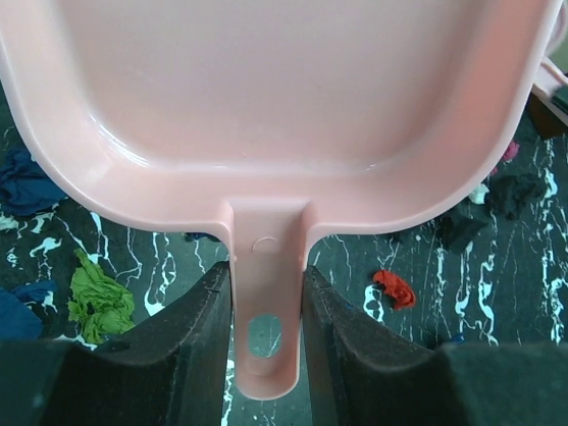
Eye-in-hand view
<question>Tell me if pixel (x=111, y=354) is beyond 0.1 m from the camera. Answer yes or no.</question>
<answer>no</answer>
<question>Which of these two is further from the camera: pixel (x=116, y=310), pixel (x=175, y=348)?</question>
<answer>pixel (x=116, y=310)</answer>
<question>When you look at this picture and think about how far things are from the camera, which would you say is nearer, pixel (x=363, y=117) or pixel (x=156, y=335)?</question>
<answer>pixel (x=156, y=335)</answer>
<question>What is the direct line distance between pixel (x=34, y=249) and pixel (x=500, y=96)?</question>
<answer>0.316 m</answer>
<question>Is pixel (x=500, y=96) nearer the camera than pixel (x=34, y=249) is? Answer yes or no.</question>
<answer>yes</answer>
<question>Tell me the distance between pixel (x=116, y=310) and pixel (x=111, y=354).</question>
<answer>0.266 m</answer>
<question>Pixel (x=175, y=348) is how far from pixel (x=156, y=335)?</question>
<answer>0.010 m</answer>
